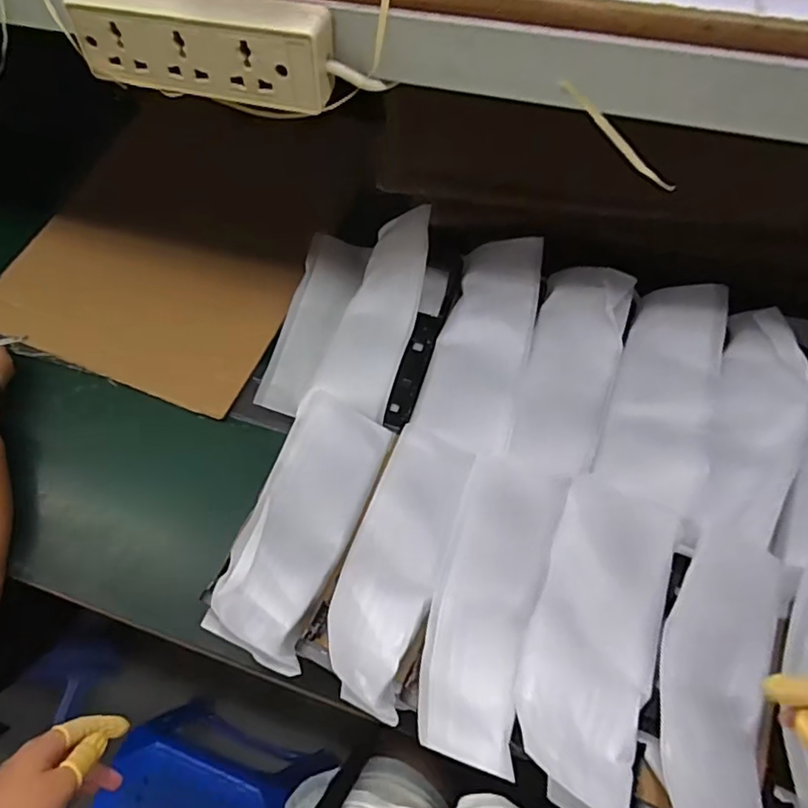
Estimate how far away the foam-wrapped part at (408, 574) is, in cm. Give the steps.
Edges: (431, 432), (351, 704)
Real size ≈ 24.1 cm
Size in the image = √((431 − 351)² + (704 − 432)²) = 284 px
Focal length ≈ 590 px
Distance from the camera = focal length × real size ÷ size in the image = 590 × 24.1 ÷ 284 = 50.1 cm
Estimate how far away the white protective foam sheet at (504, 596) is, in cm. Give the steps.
Edges: (518, 458), (458, 761)
Real size ≈ 24.9 cm
Size in the image = √((518 − 458)² + (761 − 458)²) = 309 px
Distance from the camera = focal length × real size ÷ size in the image = 590 × 24.9 ÷ 309 = 47.5 cm
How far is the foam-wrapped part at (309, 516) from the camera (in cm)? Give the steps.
Edges: (346, 406), (247, 653)
Real size ≈ 23.7 cm
Size in the image = √((346 − 247)² + (653 − 406)²) = 266 px
Distance from the camera = focal length × real size ÷ size in the image = 590 × 23.7 ÷ 266 = 52.6 cm
